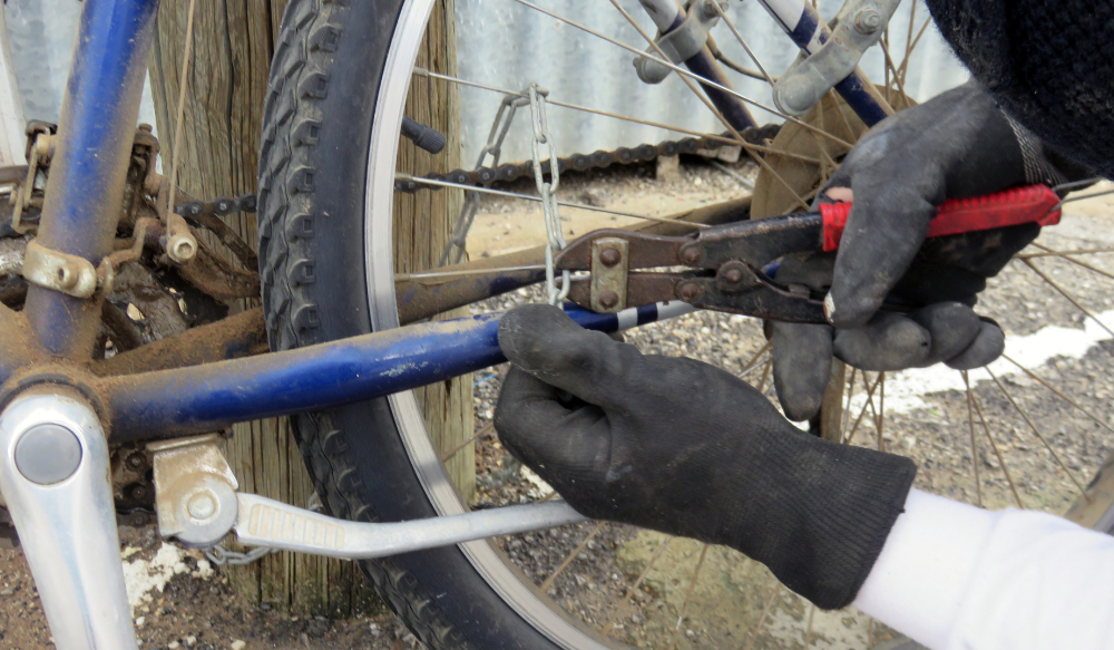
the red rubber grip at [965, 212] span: 11.5 cm
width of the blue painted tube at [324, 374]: 2.7 cm
